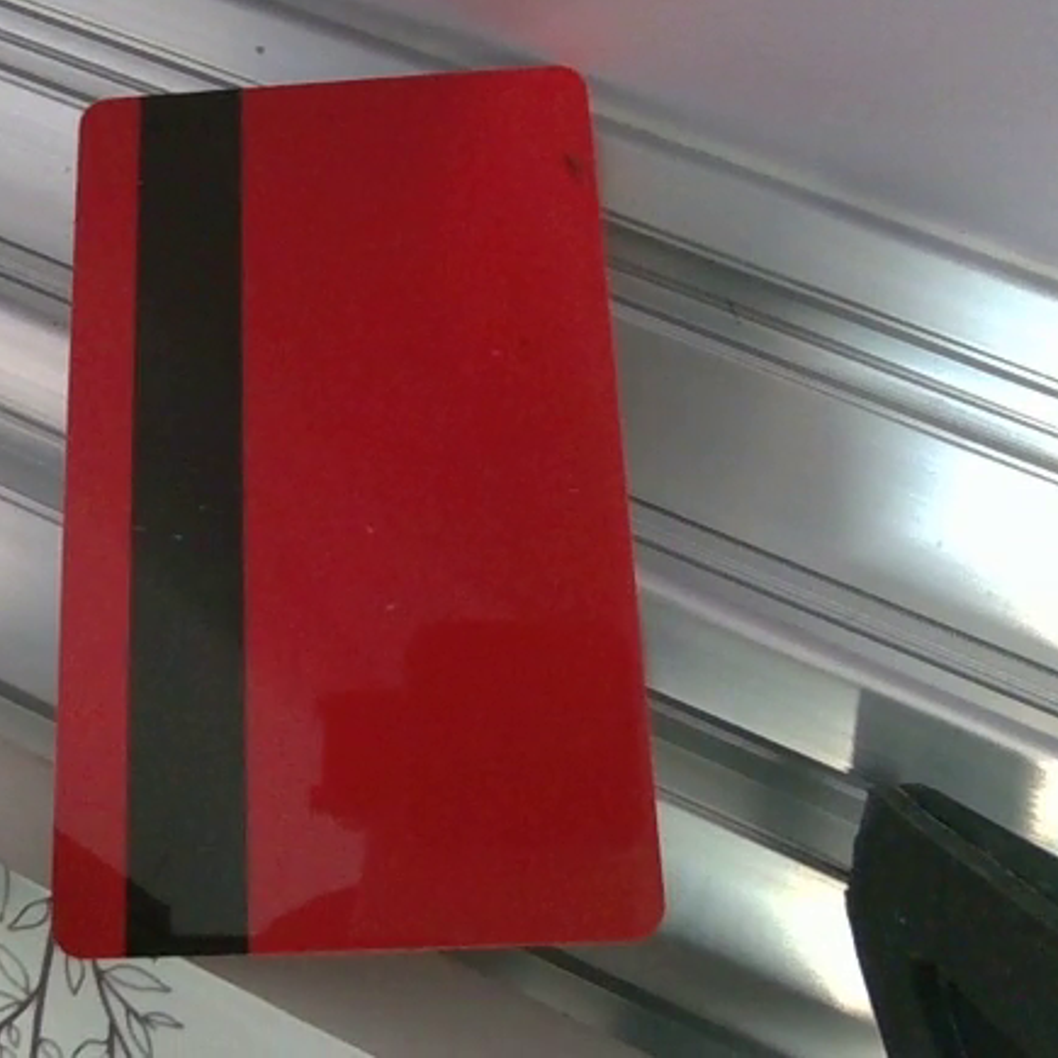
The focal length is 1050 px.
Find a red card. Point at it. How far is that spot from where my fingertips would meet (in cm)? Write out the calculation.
Where the fingertips would meet: at (429, 855), depth ≈ 9.5 cm
Red card: at (346, 524), depth ≈ 9.8 cm
Forward = object depth − fingertip depth = 9.8 − 9.5 = 0.3 cm
Right of the fingertips ≈ -0.8 cm
Down from the fingertips ≈ -3.0 cm
Total distance = √(forward² + right² + down²) = √(0.3² + (-0.8)² + (-3.0)²) = 3.1 cm
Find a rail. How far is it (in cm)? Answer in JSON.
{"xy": [1027, 499], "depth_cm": 11.5}
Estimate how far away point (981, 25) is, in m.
0.112
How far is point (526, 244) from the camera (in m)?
0.104
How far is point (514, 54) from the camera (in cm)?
12.2
